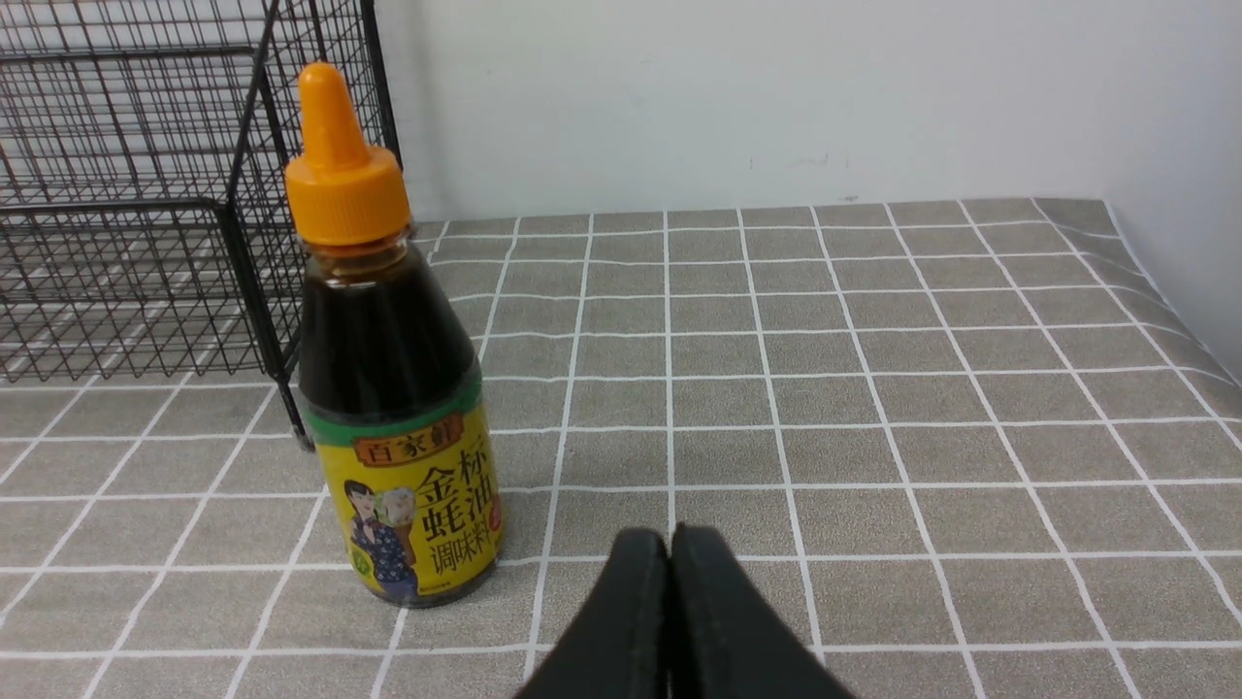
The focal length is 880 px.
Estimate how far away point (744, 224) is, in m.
0.58
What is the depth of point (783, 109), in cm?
56.1
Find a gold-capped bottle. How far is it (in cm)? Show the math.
Pixel: (390, 384)
Opposite edges: (301, 349), (456, 317)
Apparent size = sqrt((456 - 301)**2 + (349 - 317)**2) = 158 px
Real size ~ 4.7 cm
Depth = focal length * real size / apparent size = 880 * 4.7 / 158 = 26.2 cm
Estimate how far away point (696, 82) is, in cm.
55.1
